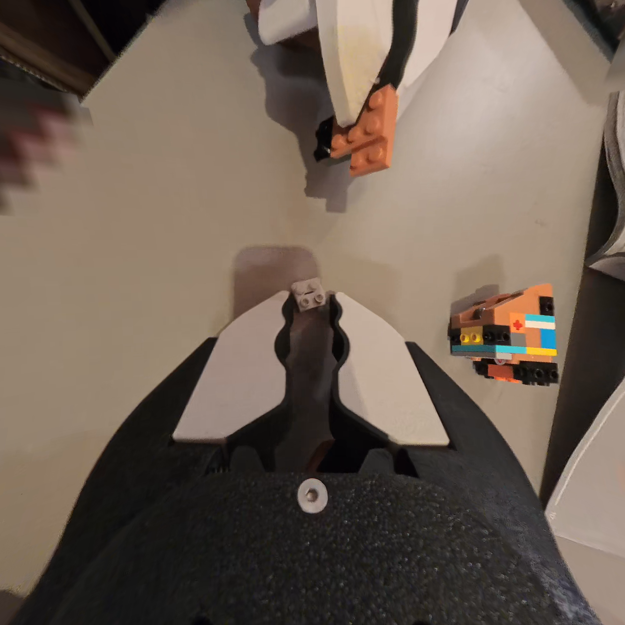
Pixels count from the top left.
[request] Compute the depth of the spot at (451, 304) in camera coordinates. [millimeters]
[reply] 161 millimeters
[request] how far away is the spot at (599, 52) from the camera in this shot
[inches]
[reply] 8.0 inches
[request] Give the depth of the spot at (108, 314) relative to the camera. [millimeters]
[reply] 137 millimeters
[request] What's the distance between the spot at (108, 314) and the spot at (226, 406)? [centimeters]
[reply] 10.9 centimeters
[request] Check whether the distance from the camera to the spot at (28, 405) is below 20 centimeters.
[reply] yep
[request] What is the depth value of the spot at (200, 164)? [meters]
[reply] 0.154 meters
